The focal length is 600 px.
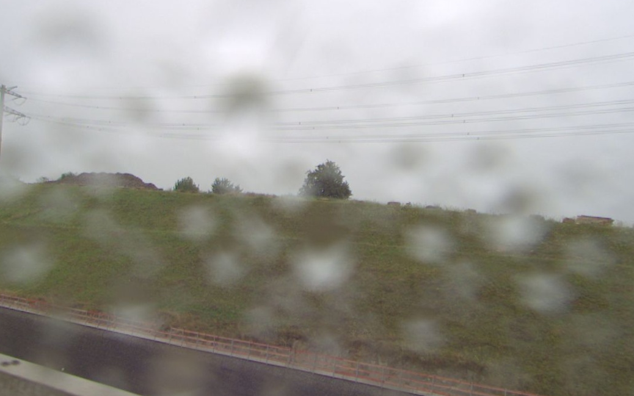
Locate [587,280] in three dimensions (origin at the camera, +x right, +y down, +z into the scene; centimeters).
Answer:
(2085, 631, 4872)

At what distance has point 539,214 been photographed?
206ft

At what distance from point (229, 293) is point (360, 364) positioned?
17.3m

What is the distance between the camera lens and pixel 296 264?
198 ft

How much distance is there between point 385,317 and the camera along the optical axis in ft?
161

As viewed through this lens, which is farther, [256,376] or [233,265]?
[233,265]

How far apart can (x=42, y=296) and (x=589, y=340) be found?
56.4 metres

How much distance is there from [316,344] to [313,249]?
15680 millimetres

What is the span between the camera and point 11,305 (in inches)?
2523

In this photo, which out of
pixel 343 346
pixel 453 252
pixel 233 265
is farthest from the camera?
pixel 233 265

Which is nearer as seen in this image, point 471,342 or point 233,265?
point 471,342

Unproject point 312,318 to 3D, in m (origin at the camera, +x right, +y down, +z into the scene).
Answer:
(-0.42, 9.92, 50.97)

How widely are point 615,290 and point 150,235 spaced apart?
52.3 m

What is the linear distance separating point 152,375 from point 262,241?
68.1 ft

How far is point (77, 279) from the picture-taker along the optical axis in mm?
69198

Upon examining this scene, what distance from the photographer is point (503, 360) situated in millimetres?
42131

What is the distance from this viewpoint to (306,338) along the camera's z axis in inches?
1918

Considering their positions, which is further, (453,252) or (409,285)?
(453,252)

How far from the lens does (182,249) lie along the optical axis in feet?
229

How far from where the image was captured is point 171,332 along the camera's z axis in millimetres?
50450

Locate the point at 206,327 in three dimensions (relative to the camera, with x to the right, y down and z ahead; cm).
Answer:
(-998, 1126, 5301)

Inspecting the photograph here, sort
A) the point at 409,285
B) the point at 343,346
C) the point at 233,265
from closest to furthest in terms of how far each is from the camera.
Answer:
the point at 343,346 < the point at 409,285 < the point at 233,265

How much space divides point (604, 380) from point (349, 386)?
16.1 m
